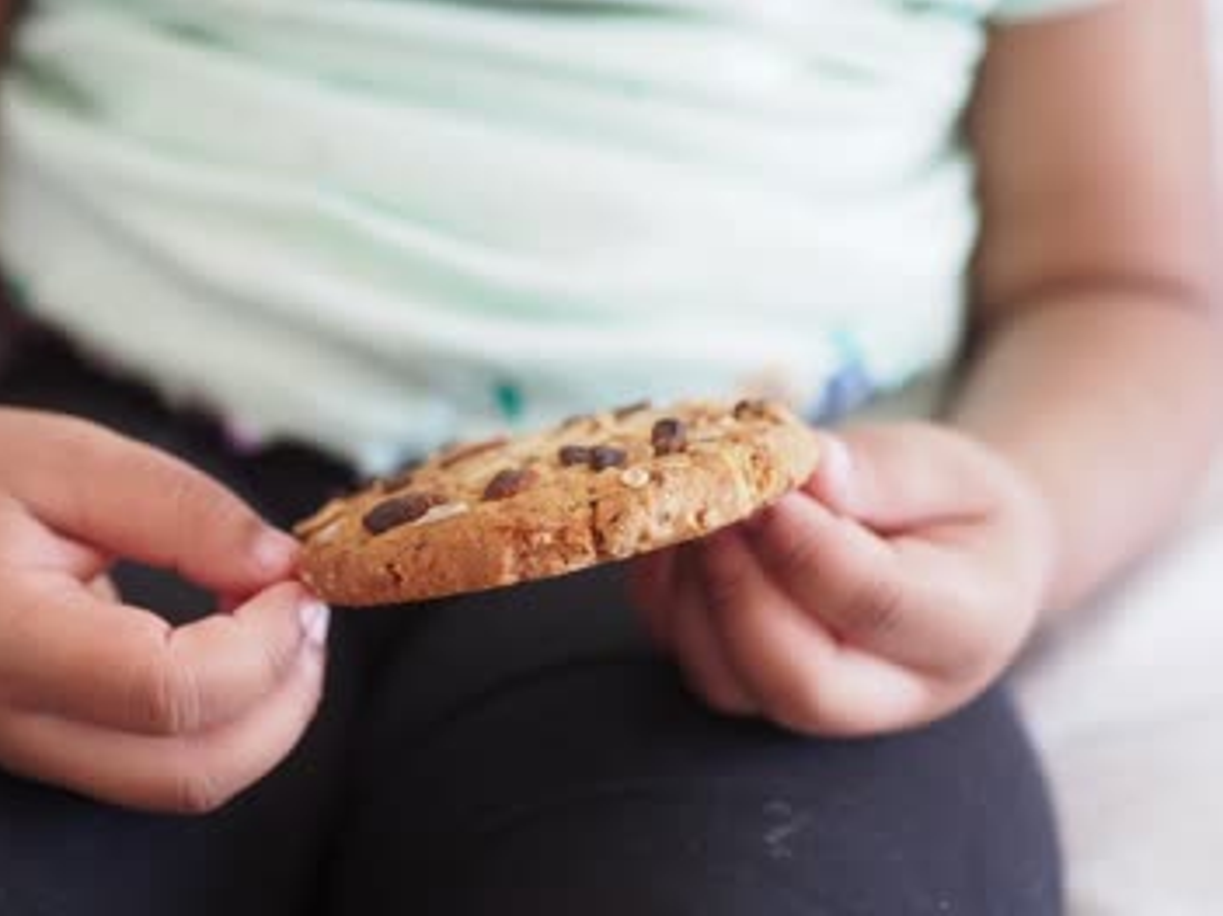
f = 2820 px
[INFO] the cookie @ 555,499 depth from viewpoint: 16.3in.
